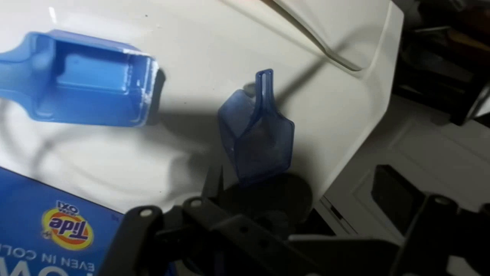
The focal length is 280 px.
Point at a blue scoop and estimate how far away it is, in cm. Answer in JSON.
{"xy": [92, 84], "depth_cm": 23.6}
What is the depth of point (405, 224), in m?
0.13
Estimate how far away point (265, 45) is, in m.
0.30
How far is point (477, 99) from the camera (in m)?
1.15
